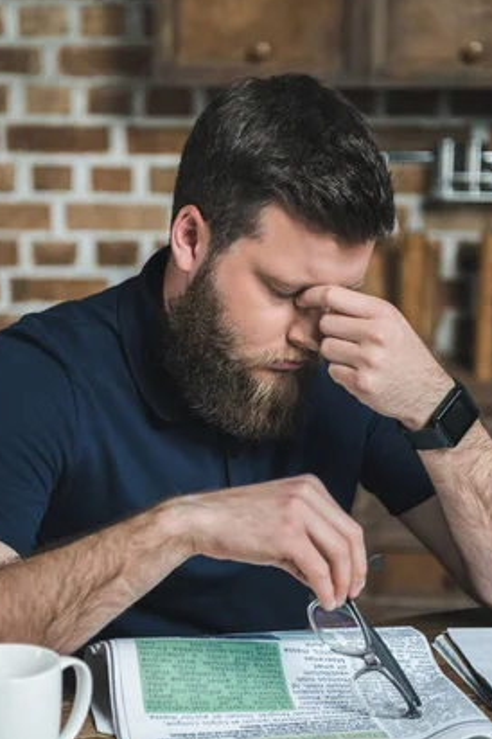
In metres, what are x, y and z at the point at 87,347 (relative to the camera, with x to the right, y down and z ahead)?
(-0.19, -0.03, 1.58)

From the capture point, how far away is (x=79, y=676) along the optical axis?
104 cm

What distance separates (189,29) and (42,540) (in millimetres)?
1608

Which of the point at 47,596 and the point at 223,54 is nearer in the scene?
the point at 47,596

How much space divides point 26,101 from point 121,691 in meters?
2.22

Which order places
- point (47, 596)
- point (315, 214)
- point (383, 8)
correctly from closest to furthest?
point (47, 596) < point (315, 214) < point (383, 8)

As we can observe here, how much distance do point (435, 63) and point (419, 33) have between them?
0.07 m

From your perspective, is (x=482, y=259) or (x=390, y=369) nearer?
(x=390, y=369)

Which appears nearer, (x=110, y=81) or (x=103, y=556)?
(x=103, y=556)

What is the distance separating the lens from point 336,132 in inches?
58.9

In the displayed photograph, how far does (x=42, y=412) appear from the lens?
149cm

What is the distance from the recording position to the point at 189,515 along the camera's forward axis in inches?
48.9

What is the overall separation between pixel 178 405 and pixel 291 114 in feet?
1.20

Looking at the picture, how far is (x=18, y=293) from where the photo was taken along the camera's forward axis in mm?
3190

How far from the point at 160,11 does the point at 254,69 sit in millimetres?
237

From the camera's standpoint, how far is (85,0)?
3.13m

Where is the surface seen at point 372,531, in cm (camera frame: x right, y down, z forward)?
(27, 35, 286)

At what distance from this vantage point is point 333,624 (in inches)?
50.7

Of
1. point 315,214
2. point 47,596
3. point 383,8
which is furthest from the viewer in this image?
point 383,8

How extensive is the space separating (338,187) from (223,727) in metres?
0.62

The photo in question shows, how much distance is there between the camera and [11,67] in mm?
3139

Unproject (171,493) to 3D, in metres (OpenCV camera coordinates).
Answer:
(-0.09, 0.15, 1.58)

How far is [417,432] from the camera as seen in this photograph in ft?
5.09
